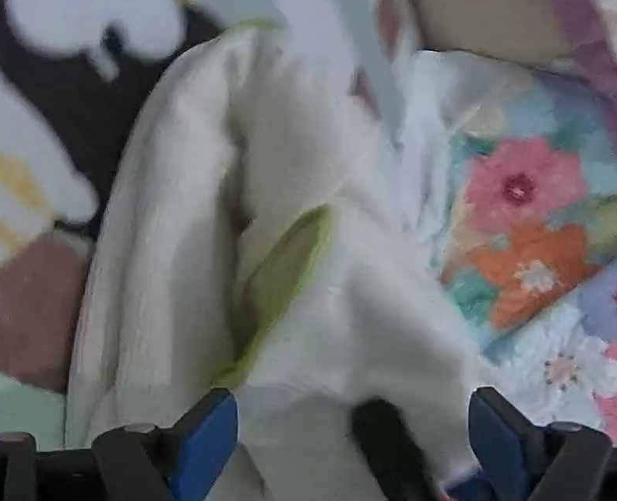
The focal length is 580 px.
So how far away from us is point (583, 482) in this picture? Report lengths in inches. A rough figure will do. Spell it out.
=> three inches
I want to know how far point (122, 262) is from the camera. Report lengths in inches. A rough figure will do. Spell it out.
=> eight inches
Quick one: depth of point (102, 68)? Report lengths in inches. A rough figure will do. Spell it out.
=> eight inches
Between point (441, 194) and point (338, 20), what's the distance? Report lengths in inches. A rough figure will do. Spell it out.
=> twelve inches
